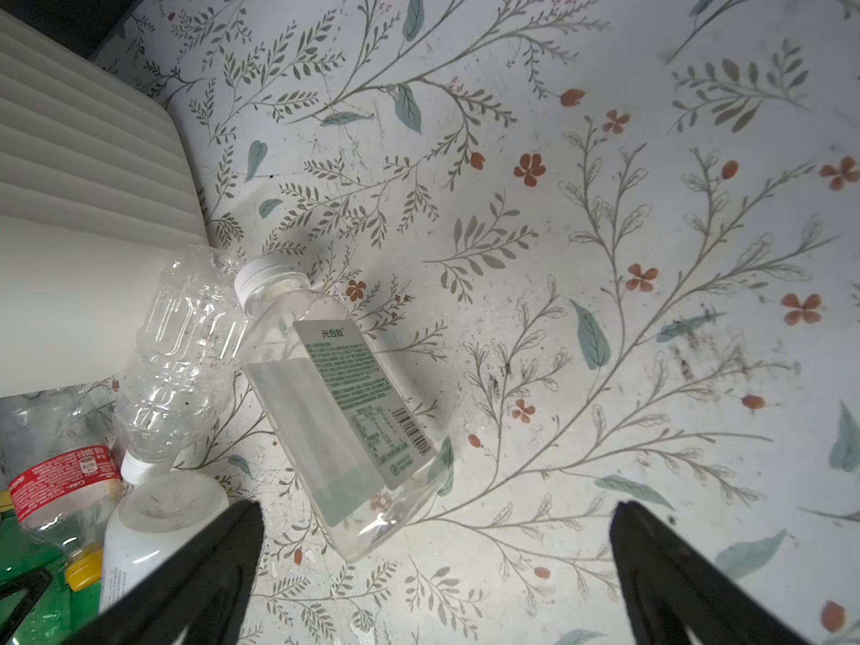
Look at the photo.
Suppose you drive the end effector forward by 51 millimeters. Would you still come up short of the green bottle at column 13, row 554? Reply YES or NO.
YES
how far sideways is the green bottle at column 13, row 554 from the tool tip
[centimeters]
35.0 centimeters to the left or so.
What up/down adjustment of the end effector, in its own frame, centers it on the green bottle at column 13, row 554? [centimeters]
It's 21.3 centimeters down.
